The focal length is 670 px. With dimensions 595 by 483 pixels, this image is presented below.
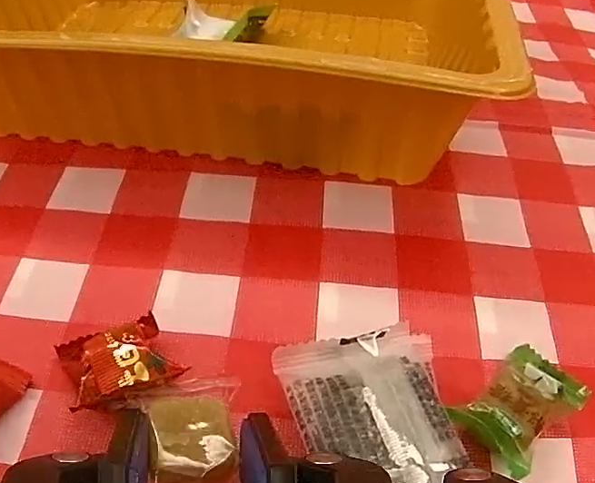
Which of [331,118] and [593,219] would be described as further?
[593,219]

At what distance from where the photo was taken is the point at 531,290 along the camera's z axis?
24.0 cm

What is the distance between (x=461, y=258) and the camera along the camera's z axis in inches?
9.85

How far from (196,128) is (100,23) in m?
0.170

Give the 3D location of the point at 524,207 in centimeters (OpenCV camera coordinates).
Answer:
(9.6, -1.5, 27.4)

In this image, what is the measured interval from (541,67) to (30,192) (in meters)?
0.282

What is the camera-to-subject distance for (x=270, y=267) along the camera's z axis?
243 mm

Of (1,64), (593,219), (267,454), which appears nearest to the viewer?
(267,454)

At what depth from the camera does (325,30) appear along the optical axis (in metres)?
0.383

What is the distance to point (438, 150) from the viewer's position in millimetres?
258

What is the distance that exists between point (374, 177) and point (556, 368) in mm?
113

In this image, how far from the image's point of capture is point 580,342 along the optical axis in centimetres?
22.3

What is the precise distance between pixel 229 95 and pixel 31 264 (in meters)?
0.097

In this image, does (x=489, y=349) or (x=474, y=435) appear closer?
(x=474, y=435)

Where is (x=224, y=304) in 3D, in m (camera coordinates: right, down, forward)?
(-0.024, 0.021, 0.229)

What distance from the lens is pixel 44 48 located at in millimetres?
228

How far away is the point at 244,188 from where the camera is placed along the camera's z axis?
0.897ft

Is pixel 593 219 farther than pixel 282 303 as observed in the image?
Yes

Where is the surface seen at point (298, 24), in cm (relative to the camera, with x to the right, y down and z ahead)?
(0.3, -12.8, 38.6)

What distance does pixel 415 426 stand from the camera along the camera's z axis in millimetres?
173

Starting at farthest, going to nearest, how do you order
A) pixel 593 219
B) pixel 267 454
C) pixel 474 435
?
pixel 593 219, pixel 474 435, pixel 267 454

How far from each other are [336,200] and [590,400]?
125 millimetres

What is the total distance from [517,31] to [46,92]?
0.625ft
